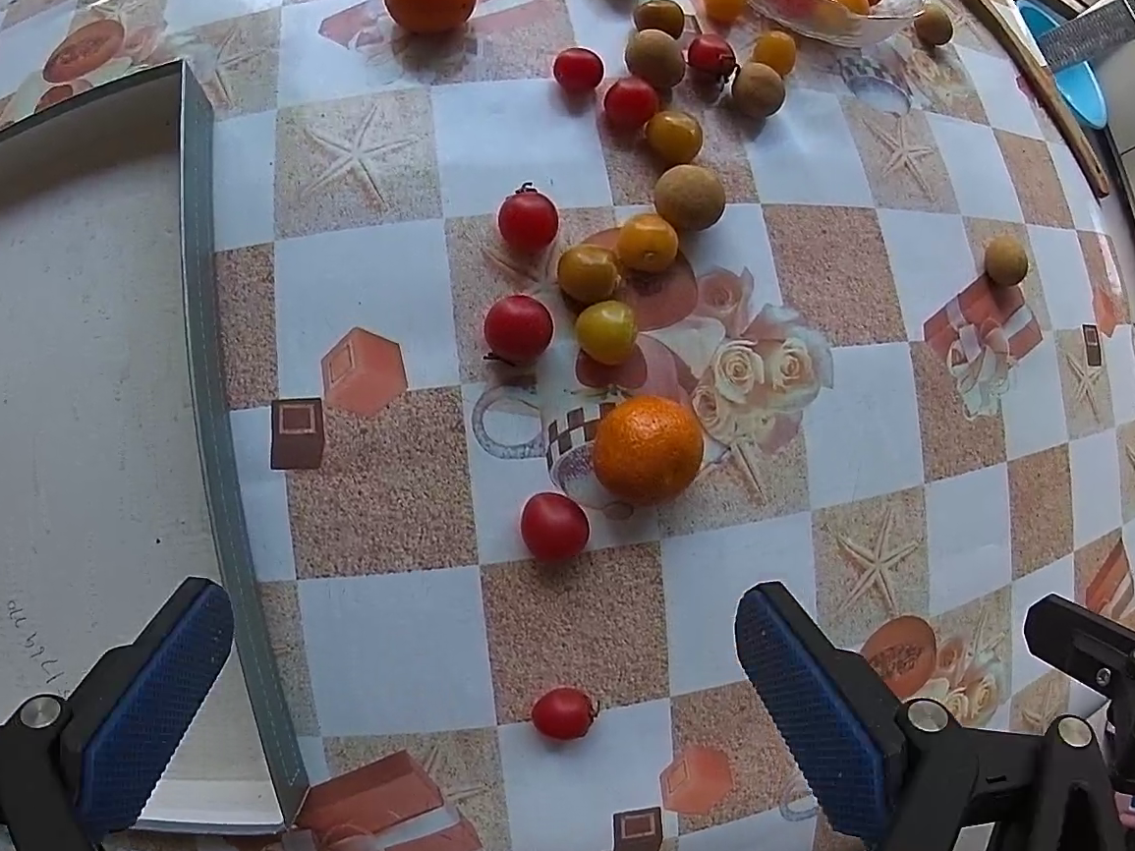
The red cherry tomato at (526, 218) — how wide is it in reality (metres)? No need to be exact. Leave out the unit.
0.02
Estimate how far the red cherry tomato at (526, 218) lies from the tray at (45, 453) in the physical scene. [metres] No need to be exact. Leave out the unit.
0.21
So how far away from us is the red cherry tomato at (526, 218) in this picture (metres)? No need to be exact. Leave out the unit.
0.21
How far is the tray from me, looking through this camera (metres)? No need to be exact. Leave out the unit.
0.20
